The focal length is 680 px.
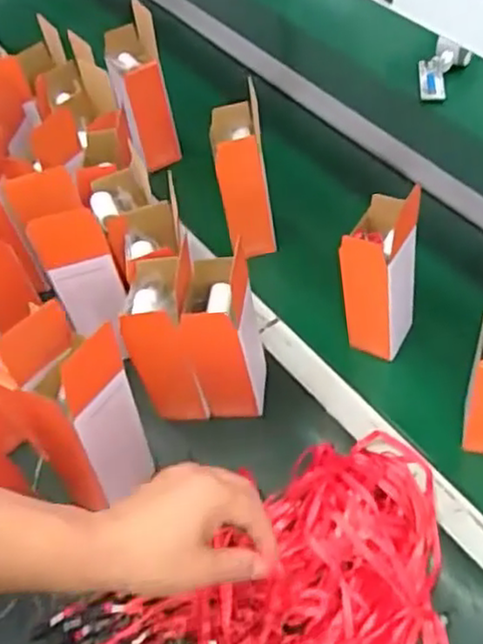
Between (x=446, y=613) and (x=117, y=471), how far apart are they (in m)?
0.326

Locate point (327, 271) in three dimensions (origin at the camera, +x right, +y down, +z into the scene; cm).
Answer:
(11.3, -6.7, 86.7)

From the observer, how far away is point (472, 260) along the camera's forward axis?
0.858m

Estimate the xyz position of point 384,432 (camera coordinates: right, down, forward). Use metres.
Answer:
(0.156, 0.116, 0.737)

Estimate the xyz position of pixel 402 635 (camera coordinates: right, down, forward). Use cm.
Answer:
(14.5, 27.2, 62.0)

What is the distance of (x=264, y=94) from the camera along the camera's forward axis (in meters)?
1.125

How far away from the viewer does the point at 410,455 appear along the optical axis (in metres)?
0.722

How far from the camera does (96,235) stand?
69.0 cm

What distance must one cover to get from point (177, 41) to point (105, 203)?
0.757 m

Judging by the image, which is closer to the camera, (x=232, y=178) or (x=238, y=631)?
(x=238, y=631)

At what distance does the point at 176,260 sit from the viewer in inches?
26.08

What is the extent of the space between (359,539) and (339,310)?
31.0 cm

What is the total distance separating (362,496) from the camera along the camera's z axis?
63.6 cm

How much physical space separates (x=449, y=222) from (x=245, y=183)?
0.292 metres

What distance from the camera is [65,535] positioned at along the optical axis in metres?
0.485

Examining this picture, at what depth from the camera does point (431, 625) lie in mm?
626

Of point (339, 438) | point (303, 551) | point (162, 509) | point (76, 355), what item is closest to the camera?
point (162, 509)

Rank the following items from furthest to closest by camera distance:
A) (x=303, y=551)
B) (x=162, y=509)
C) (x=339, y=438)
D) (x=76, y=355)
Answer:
(x=339, y=438) → (x=303, y=551) → (x=76, y=355) → (x=162, y=509)

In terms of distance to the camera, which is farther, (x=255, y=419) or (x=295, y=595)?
(x=255, y=419)

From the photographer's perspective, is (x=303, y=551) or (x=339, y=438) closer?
(x=303, y=551)

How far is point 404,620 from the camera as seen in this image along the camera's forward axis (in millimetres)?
617

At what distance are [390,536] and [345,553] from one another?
0.043 meters

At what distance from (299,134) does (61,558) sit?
0.783 metres
